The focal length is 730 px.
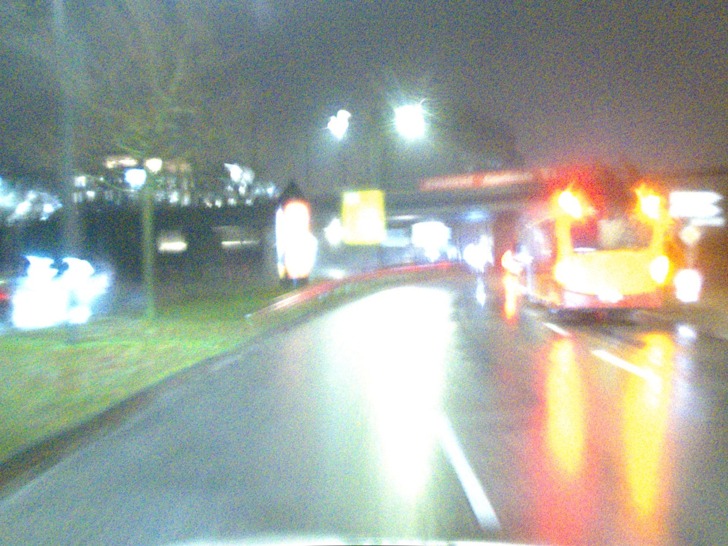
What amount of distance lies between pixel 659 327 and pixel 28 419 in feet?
48.1

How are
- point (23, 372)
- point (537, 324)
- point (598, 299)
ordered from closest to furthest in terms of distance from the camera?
point (23, 372) < point (598, 299) < point (537, 324)

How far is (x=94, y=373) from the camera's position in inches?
354

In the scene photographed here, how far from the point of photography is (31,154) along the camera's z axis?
16571 millimetres

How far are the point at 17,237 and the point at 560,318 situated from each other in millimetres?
26061

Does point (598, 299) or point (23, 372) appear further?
point (598, 299)

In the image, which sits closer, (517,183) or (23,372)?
(23,372)

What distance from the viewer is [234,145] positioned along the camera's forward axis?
17.8 meters

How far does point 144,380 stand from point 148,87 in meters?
10.6

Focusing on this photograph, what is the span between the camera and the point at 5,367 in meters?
9.87

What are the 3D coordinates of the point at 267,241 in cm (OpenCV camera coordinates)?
(-982, -301, 7472)

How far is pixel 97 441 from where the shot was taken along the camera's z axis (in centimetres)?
630

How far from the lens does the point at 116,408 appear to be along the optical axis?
7.08m

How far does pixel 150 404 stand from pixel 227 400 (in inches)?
32.1

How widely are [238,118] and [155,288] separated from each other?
4.28 metres

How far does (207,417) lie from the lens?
23.5 ft

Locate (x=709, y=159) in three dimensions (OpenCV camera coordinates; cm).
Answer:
(2413, -753, 5134)

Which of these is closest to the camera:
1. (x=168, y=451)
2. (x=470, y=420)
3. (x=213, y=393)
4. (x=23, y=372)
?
(x=168, y=451)

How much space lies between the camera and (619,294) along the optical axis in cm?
1813

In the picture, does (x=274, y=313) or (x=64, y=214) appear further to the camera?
(x=274, y=313)

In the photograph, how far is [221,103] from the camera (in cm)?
1919

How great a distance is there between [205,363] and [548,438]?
18.4 ft

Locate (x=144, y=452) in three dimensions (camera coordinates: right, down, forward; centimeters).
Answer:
(-179, 139, 598)
